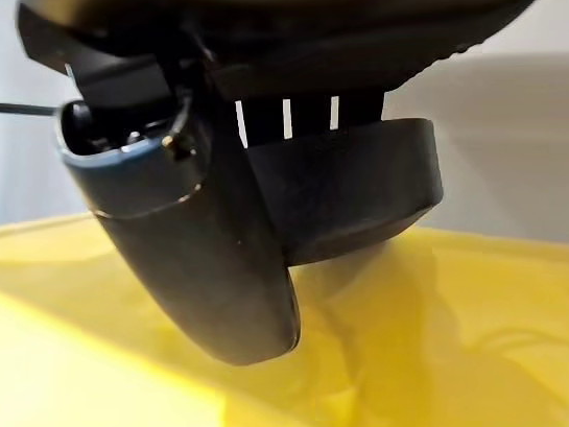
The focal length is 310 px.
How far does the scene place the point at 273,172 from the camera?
8.3 cm

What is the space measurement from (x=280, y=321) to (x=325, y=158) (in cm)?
4.3

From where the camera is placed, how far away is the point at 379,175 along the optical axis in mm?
84

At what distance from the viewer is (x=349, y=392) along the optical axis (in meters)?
0.161

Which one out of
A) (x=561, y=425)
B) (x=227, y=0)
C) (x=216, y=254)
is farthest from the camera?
(x=561, y=425)

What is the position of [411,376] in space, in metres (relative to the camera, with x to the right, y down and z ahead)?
(0.068, 0.087, 0.168)

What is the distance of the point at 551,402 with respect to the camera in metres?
0.153

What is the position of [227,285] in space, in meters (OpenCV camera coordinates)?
(-0.013, 0.016, 0.069)

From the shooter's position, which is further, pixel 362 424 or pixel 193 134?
pixel 362 424

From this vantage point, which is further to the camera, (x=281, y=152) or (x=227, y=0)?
(x=281, y=152)

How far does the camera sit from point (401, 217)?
8.7 centimetres

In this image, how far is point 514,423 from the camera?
142 mm

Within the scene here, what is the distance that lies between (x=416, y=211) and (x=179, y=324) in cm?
7.1

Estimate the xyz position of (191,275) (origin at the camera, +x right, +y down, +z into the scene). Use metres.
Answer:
(-0.020, 0.013, 0.066)

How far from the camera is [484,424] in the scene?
14.2 centimetres

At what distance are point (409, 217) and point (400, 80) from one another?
0.126 ft

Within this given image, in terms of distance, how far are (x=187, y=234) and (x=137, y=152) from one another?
1.7 cm

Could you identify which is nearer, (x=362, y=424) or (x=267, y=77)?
(x=267, y=77)

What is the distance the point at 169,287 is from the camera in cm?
6.8

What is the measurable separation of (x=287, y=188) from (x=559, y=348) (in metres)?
0.209

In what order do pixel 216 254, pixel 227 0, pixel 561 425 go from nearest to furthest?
pixel 227 0, pixel 216 254, pixel 561 425

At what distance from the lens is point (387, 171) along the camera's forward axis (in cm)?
8.5

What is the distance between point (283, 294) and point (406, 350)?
0.139 meters
